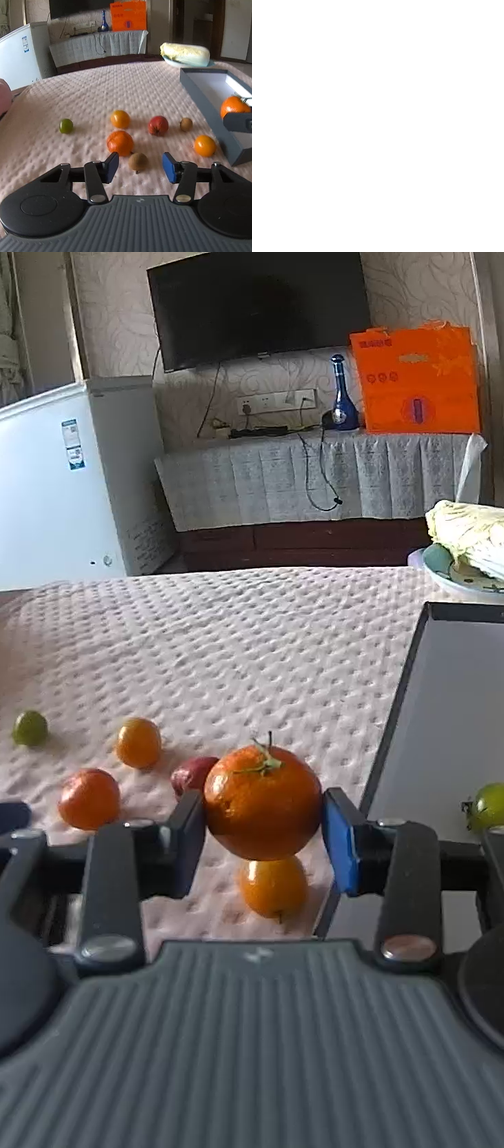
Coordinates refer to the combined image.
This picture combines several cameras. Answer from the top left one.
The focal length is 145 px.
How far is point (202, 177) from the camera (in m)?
0.090
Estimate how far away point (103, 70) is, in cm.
49.3
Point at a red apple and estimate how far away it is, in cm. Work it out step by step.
Location: (158, 125)
Edge pixels: (147, 126), (168, 126)
Size in pixels = 168 - 147 = 21 px
Physical size ≈ 3.4 cm
Depth = focal length × physical size / size in pixels = 145 × 3.4 / 21 = 23.5 cm
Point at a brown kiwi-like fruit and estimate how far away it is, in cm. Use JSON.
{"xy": [137, 162], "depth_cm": 18.5}
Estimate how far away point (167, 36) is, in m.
1.932
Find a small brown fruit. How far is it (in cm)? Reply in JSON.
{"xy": [186, 124], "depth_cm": 24.2}
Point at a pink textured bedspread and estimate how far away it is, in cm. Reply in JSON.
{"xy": [83, 93], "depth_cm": 37.3}
